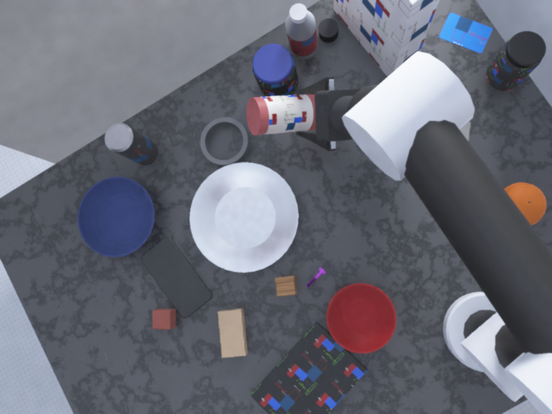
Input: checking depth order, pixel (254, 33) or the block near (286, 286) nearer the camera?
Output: The block near (286, 286).
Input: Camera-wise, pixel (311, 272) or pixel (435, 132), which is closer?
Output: Pixel (435, 132).
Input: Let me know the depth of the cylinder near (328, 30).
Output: 97.4 centimeters.
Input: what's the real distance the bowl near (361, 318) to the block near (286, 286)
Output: 15.1 centimeters.
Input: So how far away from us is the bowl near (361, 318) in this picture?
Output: 92.9 centimeters.
